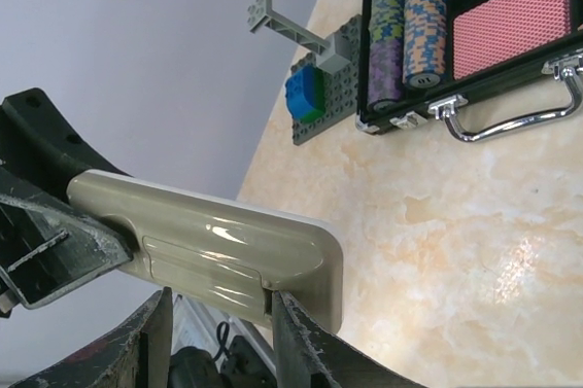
### Measured side to side, is the blue block at pixel <305, 89> larger than 80 mm? True or false?
False.

